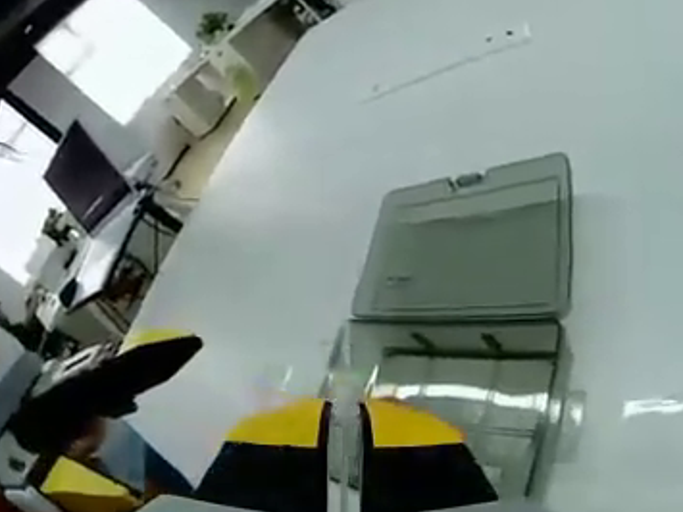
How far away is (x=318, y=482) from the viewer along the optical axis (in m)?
0.070

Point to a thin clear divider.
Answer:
[343,449]

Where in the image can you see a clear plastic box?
(456, 397)

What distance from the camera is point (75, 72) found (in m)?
3.532

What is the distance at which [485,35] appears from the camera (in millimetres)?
475

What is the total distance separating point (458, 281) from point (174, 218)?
0.924 m

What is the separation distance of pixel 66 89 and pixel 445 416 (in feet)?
16.064

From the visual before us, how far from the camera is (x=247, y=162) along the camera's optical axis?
80.1cm

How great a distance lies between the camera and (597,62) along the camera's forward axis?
0.316 m

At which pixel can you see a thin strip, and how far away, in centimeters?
(449,64), 49.6 centimeters

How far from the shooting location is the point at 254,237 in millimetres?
589

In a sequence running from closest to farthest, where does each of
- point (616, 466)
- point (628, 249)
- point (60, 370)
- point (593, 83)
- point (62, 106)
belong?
1. point (616, 466)
2. point (60, 370)
3. point (628, 249)
4. point (593, 83)
5. point (62, 106)

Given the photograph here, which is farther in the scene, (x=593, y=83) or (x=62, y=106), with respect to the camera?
(x=62, y=106)

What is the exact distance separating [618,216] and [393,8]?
0.763 meters

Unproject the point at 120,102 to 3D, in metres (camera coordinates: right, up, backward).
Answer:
(-2.545, 1.714, -3.912)

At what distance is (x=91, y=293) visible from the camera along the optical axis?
28.92 inches

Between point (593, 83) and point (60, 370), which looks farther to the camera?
point (593, 83)

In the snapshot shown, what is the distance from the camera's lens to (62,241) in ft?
7.307

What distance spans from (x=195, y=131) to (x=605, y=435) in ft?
15.742

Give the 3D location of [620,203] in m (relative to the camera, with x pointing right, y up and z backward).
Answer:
(0.203, 0.034, -0.243)
